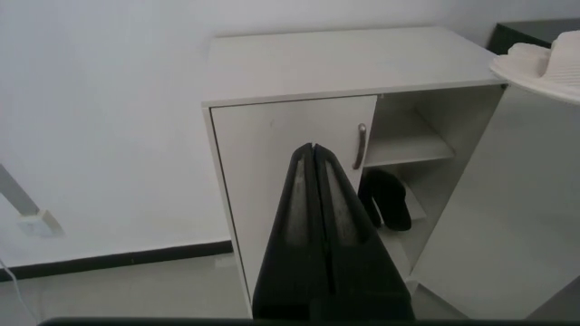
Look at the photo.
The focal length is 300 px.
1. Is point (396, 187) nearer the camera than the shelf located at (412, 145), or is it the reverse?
shelf located at (412, 145)
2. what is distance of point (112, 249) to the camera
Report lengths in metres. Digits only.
1.115
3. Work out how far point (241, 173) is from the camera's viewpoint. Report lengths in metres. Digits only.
0.577
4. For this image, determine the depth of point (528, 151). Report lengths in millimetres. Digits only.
600
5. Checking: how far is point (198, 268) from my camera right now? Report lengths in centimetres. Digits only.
117.6
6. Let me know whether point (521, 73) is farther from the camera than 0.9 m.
No.
